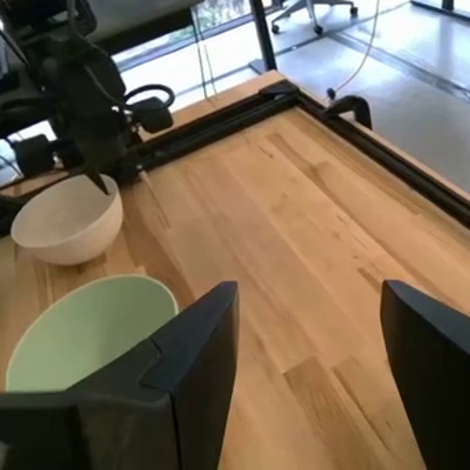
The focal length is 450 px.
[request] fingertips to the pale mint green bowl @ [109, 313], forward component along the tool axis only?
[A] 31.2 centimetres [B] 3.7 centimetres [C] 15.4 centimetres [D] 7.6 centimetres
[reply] A
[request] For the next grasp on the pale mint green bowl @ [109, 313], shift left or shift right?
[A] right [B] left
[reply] B
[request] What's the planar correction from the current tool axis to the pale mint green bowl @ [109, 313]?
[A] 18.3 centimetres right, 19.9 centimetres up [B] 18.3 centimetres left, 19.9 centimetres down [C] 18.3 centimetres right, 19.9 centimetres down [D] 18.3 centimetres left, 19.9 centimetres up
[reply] B
